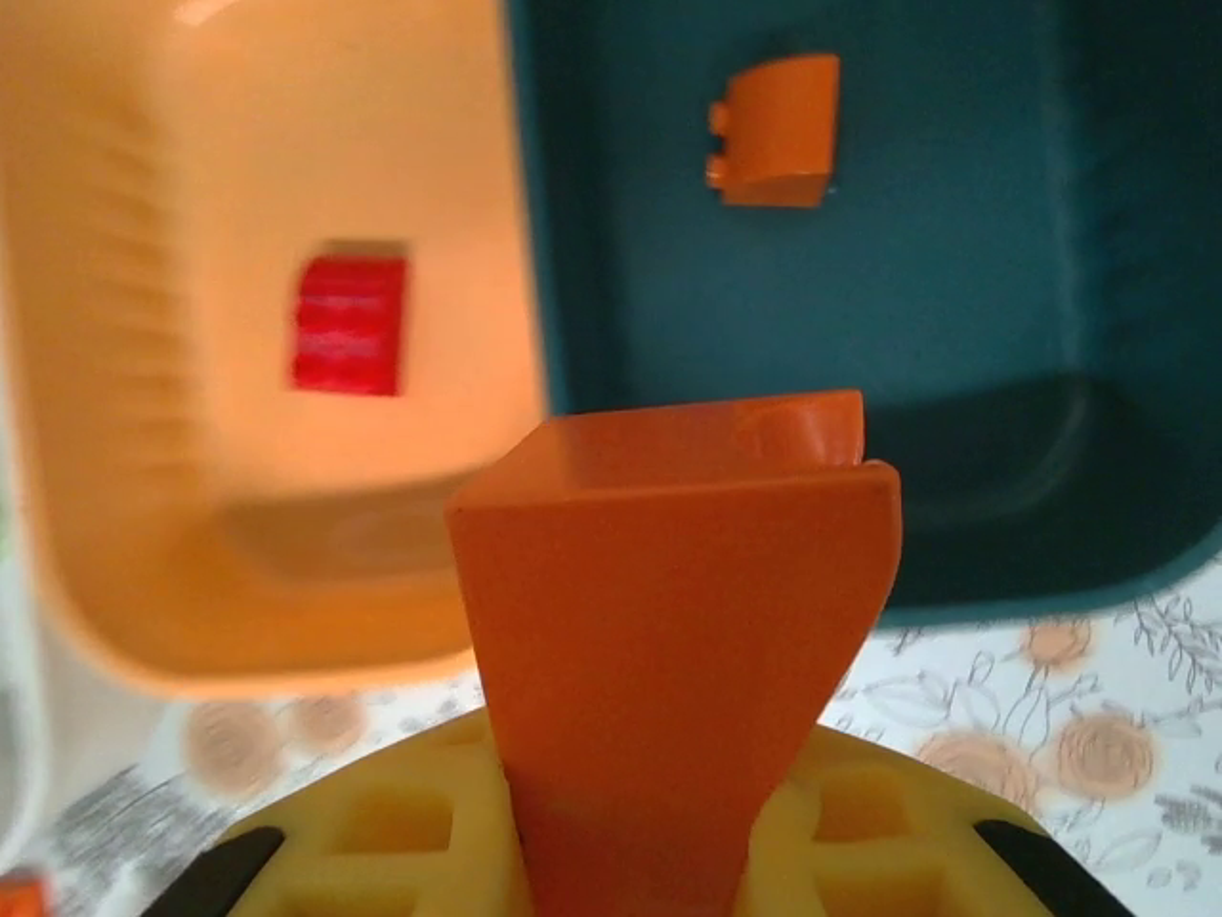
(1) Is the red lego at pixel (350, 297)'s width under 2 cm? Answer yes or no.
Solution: no
